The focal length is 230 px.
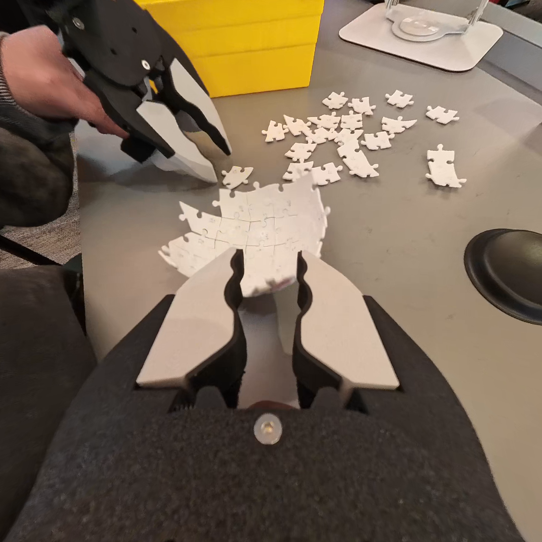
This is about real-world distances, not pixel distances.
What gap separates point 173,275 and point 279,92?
312mm

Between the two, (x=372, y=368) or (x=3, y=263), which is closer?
(x=372, y=368)

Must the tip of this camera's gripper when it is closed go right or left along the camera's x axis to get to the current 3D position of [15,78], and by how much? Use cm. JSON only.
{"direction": "left", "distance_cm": 19.9}

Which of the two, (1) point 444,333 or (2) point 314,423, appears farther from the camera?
(1) point 444,333

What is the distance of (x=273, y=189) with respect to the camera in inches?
7.87

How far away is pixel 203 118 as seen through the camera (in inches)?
9.30

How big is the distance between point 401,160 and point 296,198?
169 mm

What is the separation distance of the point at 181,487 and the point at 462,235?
27.7 cm

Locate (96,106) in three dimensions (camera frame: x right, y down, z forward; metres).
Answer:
(-0.150, -0.142, 0.195)

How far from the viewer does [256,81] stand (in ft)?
1.063

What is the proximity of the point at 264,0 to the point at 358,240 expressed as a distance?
28.2 cm

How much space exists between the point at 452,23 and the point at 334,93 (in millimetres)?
278

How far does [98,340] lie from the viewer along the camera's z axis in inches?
7.61

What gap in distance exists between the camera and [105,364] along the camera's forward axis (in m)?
0.065

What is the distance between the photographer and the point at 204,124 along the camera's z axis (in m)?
0.241

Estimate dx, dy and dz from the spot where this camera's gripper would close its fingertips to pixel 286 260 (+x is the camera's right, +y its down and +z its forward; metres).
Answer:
(0.013, 0.002, 0.040)

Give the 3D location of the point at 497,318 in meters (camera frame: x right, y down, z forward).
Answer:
(0.183, 0.039, 0.184)

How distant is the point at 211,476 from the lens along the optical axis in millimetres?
42

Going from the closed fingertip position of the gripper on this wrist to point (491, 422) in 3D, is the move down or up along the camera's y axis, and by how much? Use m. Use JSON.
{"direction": "down", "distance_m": 0.114}

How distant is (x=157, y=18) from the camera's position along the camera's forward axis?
252 millimetres

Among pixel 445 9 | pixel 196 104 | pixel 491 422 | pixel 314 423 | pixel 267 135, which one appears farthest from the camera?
pixel 445 9

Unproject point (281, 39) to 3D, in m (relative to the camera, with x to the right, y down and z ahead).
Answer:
(0.013, -0.287, 0.282)

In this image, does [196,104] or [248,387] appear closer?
[248,387]

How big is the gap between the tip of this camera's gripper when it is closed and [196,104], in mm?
191

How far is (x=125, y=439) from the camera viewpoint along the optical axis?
0.165ft

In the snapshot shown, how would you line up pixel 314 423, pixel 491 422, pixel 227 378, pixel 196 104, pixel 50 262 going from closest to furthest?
pixel 314 423 < pixel 227 378 < pixel 491 422 < pixel 196 104 < pixel 50 262

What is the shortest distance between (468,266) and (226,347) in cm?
23.2
